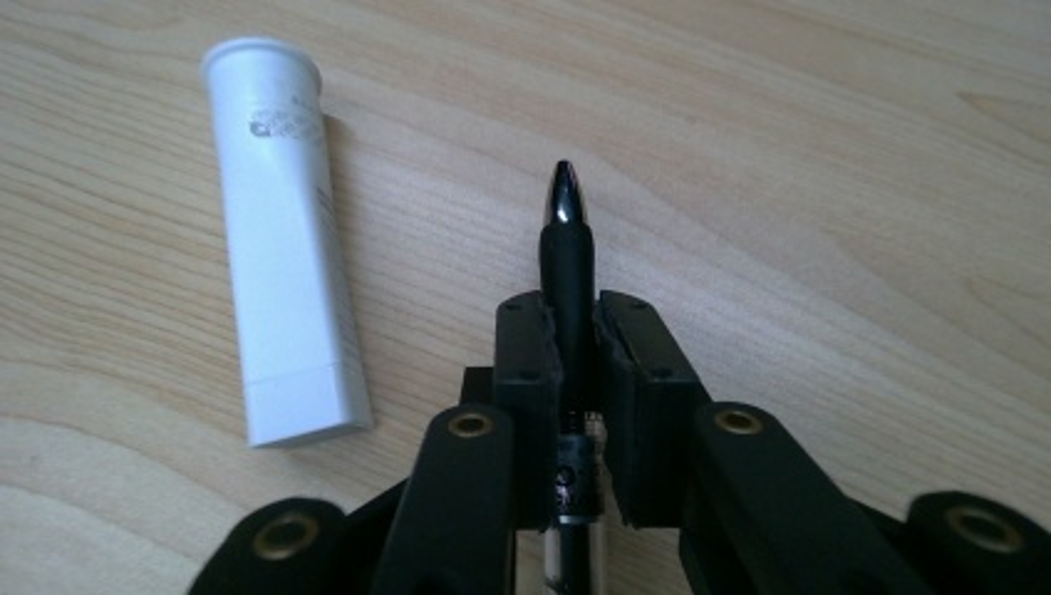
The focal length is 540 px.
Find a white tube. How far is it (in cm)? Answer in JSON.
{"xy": [283, 249], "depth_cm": 10.8}
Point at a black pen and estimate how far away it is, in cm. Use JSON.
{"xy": [568, 254], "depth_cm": 9.9}
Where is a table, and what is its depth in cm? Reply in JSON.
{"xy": [804, 149], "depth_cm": 14.0}
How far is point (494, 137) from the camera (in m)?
0.14
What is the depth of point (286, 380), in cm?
10.1
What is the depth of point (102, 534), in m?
0.11
